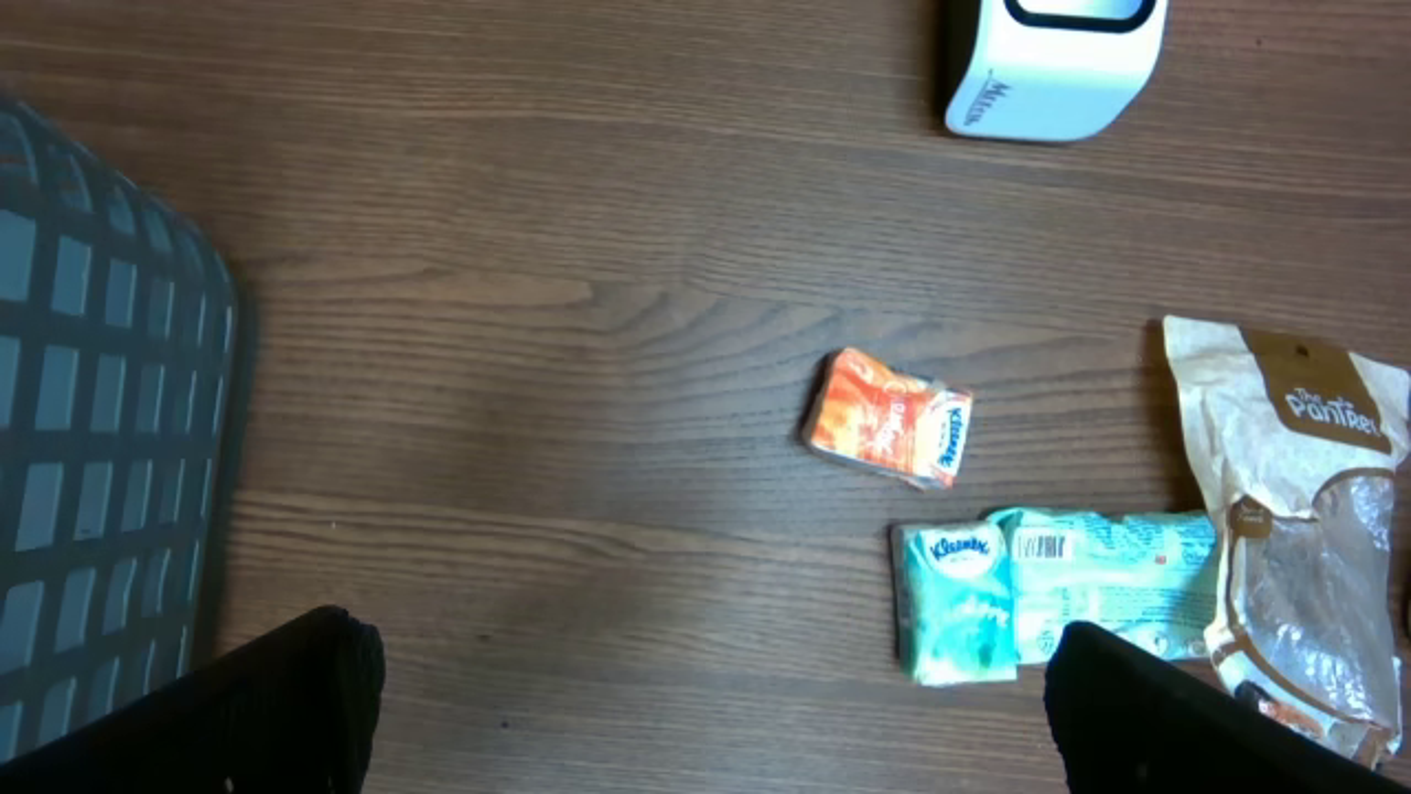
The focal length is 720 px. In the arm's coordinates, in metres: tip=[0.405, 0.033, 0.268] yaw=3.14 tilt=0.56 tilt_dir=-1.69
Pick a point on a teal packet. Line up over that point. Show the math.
Teal packet: pixel (949, 559)
Spot straight below the gripper: (669, 519)
Offset right in the image ≈ 0.135 m
Offset up in the image ≈ -0.018 m
Image right, in the arm's axes = (cos(yaw), sin(yaw)) = (cos(3.14), sin(3.14)) = (-1.000, 0.002)
Image up, in the arm's axes = (-sin(yaw), cos(yaw)) = (-0.002, -1.000)
Move = offset right · image right + offset up · image up = 0.135 · (-1.000, 0.002) + (-0.018) · (-0.002, -1.000) = (-0.135, 0.018) m
New position = tip + move = (0.405, 0.033) + (-0.135, 0.018) = (0.270, 0.051) m
Length of the move = √((-0.135)² + 0.018²) = 0.136 m
Lined up already (within 0.02 m)? 0.136 ≥ 0.02, so no
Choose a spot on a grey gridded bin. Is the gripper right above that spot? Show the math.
Grey gridded bin: pixel (115, 279)
Spot straight below the gripper: (669, 519)
Offset right in the image ≈ -0.190 m
Offset up in the image ≈ 0.087 m
Image right, in the arm's axes = (cos(yaw), sin(yaw)) = (cos(3.14), sin(3.14)) = (-1.000, 0.002)
Image up, in the arm's axes = (-sin(yaw), cos(yaw)) = (-0.002, -1.000)
Move = offset right · image right + offset up · image up = -0.190 · (-1.000, 0.002) + 0.087 · (-0.002, -1.000) = (0.190, -0.087) m
New position = tip + move = (0.405, 0.033) + (0.190, -0.087) = (0.595, -0.054) m
Length of the move = √(0.190² + (-0.087)²) = 0.209 m
Lined up (within 0.02 m)? 0.209 ≥ 0.02, so no
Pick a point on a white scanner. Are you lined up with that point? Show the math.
White scanner: pixel (1050, 78)
Spot straight below the gripper: (669, 519)
Offset right in the image ≈ 0.180 m
Offset up in the image ≈ 0.213 m
Image right, in the arm's axes = (cos(yaw), sin(yaw)) = (cos(3.14), sin(3.14)) = (-1.000, 0.002)
Image up, in the arm's axes = (-sin(yaw), cos(yaw)) = (-0.002, -1.000)
Move = offset right · image right + offset up · image up = 0.180 · (-1.000, 0.002) + 0.213 · (-0.002, -1.000) = (-0.180, -0.213) m
New position = tip + move = (0.405, 0.033) + (-0.180, -0.213) = (0.225, -0.180) m
Length of the move = √((-0.180)² + (-0.213)²) = 0.279 m
Lined up (within 0.02 m)? 0.279 ≥ 0.02, so no
